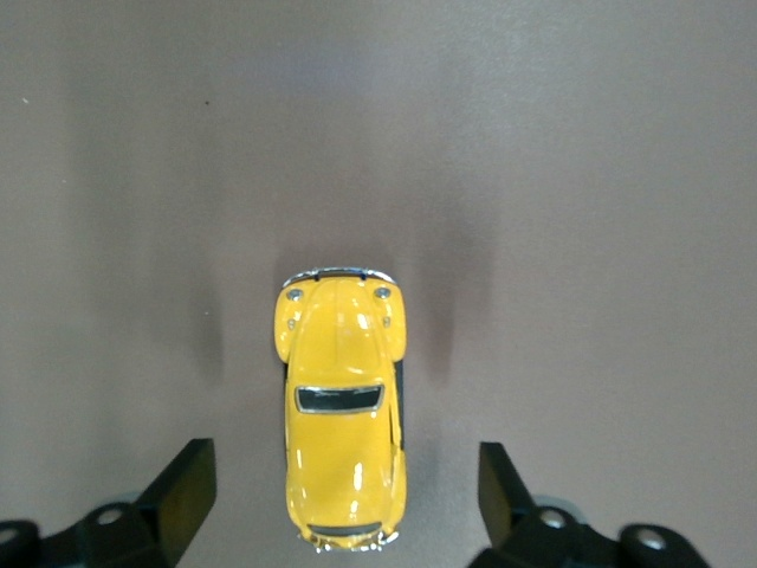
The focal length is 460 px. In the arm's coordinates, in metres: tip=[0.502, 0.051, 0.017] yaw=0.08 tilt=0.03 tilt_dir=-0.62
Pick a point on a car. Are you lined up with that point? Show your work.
Car: at (341, 404)
Going straight down, the gripper lands at: (351, 452)
Error right in the picture ~ -0.002 m
Error up in the picture ~ 0.022 m
Picture right, in the arm's axes = (cos(yaw), sin(yaw)) = (cos(0.08), sin(0.08)) = (0.997, 0.080)
Picture up, in the arm's axes = (-sin(yaw), cos(yaw)) = (-0.080, 0.997)
Move = error right * picture right + error up * picture up = -0.002 * (0.997, 0.080) + 0.022 * (-0.080, 0.997) = (-0.004, 0.022) m
New position = tip + move = (0.502, 0.051) + (-0.004, 0.022) = (0.498, 0.073) m
Distance to move = sqrt((-0.004)**2 + 0.022**2) = 0.022 m
Lined up (within 0.02 m)? 0.022 >= 0.02, so no
